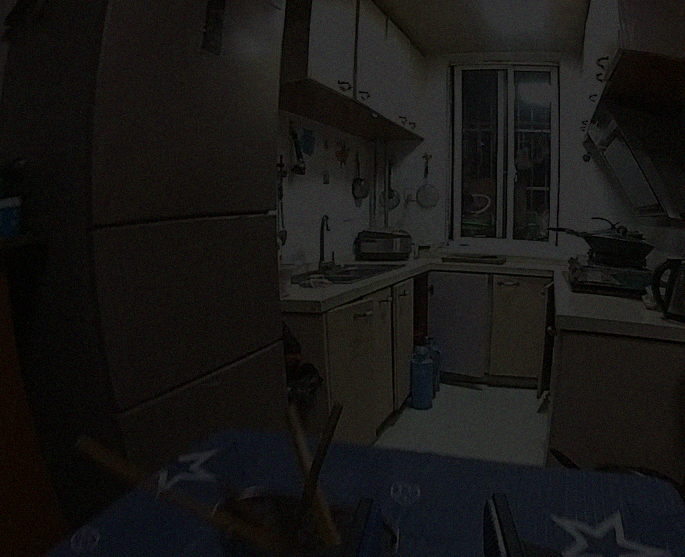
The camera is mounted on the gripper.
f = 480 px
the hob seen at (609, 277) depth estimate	177 cm
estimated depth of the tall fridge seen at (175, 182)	97 cm
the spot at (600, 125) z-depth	209 cm
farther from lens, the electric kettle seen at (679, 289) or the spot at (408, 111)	The spot at (408, 111)
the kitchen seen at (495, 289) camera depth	286 cm
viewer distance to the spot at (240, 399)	116 cm
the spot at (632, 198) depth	221 cm
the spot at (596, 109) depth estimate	194 cm
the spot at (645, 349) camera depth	126 cm
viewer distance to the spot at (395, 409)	252 cm
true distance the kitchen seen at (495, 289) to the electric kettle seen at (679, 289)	155 cm
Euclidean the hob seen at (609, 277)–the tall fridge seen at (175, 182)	167 cm
